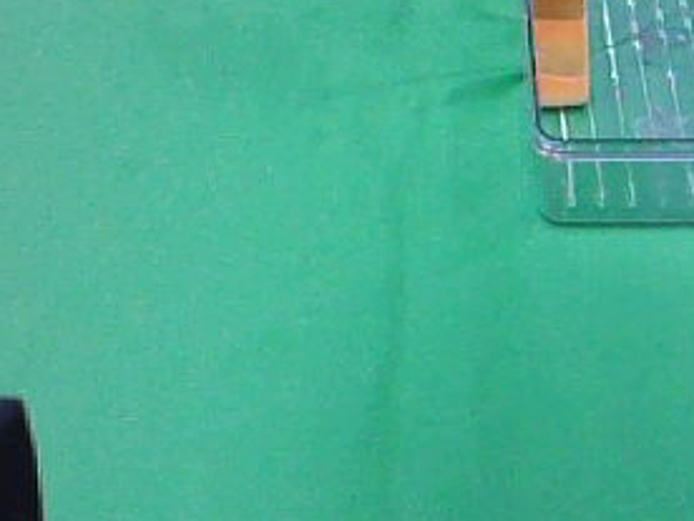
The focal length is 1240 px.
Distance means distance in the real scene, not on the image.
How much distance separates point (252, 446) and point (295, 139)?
0.13 meters

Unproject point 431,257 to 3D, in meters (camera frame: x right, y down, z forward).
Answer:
(0.030, -0.001, 0.435)

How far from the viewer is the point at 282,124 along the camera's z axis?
475mm

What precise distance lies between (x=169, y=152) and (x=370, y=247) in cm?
8.9

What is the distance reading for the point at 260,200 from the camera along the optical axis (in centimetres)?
45.4

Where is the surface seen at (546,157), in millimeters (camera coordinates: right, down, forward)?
(66, -34, 404)

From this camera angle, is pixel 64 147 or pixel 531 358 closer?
pixel 531 358

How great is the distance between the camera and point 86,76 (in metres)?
0.50

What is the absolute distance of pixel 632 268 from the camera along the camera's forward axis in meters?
0.43

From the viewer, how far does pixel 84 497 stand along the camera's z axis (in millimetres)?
390

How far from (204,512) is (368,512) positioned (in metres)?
0.05

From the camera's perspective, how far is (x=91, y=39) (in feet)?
1.67

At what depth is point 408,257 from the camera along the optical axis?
436mm

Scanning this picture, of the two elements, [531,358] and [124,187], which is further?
[124,187]

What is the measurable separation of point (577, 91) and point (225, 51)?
0.14 metres

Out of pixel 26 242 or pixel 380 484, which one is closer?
pixel 380 484

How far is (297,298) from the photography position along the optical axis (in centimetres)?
42.8

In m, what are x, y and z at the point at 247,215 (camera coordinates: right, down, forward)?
(-0.036, -0.016, 0.450)

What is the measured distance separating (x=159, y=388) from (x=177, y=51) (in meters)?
0.15

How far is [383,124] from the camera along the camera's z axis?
1.551ft

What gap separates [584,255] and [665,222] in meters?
0.03
